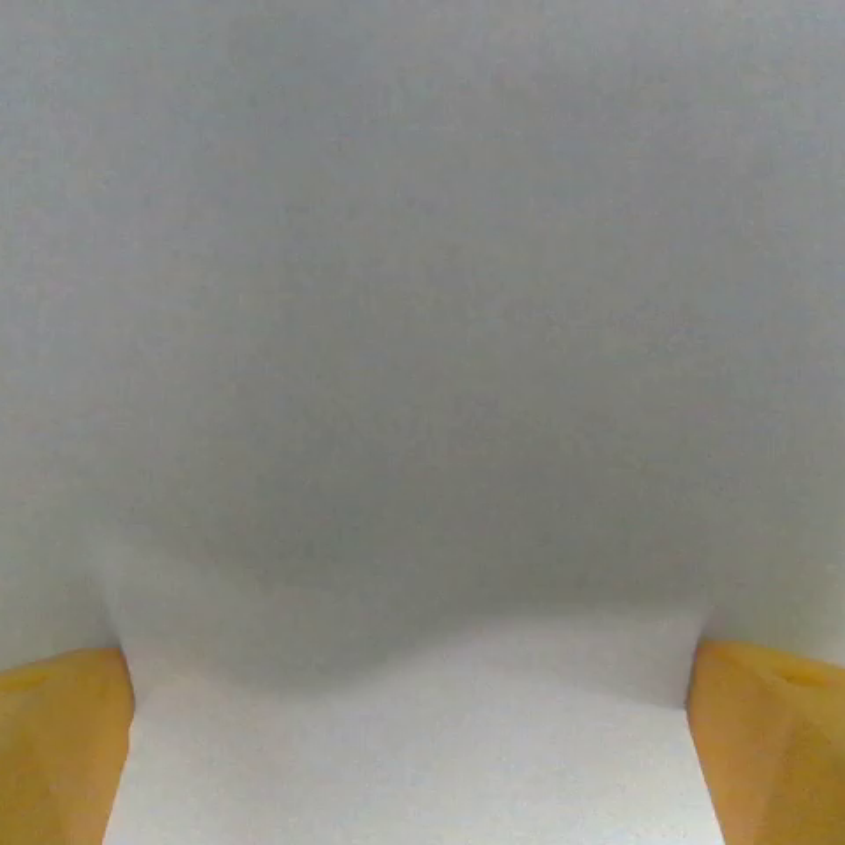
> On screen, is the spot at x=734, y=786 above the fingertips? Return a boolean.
false
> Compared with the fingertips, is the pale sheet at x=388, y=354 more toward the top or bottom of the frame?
top
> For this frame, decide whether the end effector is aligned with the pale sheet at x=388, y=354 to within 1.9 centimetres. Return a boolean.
false
